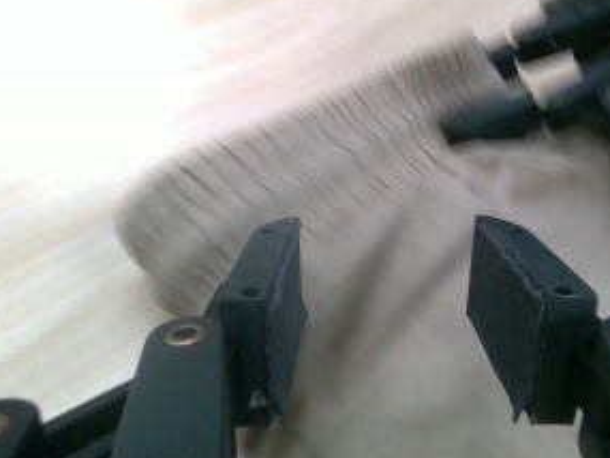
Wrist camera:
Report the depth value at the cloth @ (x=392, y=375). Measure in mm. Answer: I'd estimate 151 mm.
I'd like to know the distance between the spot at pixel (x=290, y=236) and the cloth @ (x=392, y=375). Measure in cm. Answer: About 7.9 cm apart.
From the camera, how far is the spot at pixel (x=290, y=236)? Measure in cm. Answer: About 9.6 cm.
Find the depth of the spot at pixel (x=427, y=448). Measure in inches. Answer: The depth is 5.4 in.
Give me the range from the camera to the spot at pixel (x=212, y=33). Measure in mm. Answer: That's 240 mm.
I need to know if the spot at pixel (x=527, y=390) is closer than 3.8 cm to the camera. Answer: Nope
